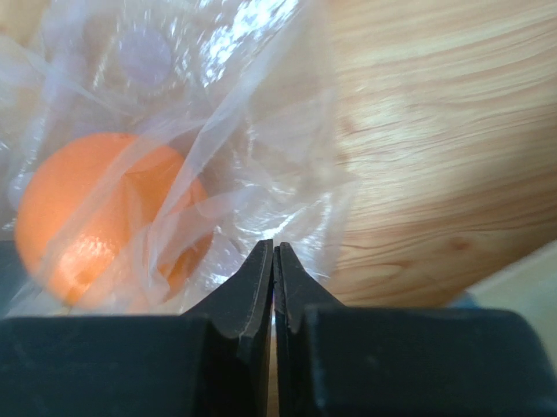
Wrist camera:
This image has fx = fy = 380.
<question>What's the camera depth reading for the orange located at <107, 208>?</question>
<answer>5.9 inches</answer>
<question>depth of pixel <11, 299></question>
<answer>7.9 inches</answer>
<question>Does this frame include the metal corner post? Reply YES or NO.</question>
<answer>NO</answer>
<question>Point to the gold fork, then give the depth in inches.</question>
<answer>not in the image</answer>
